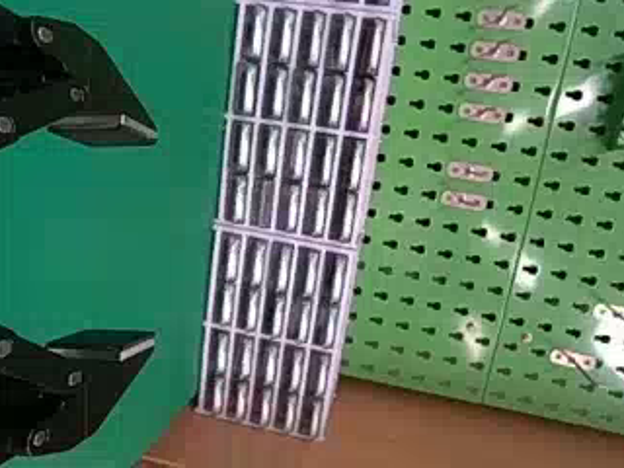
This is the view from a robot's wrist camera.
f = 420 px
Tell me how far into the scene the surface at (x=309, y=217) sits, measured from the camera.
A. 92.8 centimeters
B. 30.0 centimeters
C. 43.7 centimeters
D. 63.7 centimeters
D
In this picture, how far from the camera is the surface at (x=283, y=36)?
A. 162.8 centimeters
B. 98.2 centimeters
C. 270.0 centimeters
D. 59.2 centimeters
D
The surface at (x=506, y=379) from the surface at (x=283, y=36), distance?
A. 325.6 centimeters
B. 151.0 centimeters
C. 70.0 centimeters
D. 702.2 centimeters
C
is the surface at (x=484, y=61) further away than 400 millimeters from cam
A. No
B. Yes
B
